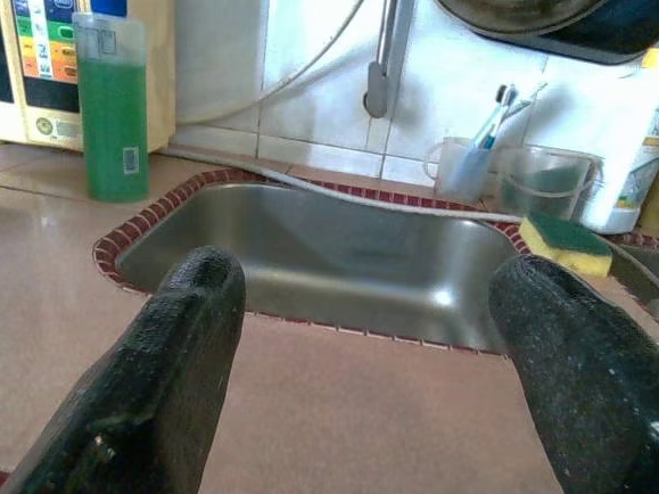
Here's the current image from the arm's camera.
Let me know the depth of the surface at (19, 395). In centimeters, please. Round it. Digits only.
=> 23
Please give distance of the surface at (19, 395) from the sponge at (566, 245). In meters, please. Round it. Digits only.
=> 0.47
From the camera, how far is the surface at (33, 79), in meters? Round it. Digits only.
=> 0.49
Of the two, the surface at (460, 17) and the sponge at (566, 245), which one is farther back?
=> surface at (460, 17)
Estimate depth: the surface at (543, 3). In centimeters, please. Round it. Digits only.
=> 51
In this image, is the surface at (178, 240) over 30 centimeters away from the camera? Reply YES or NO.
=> YES
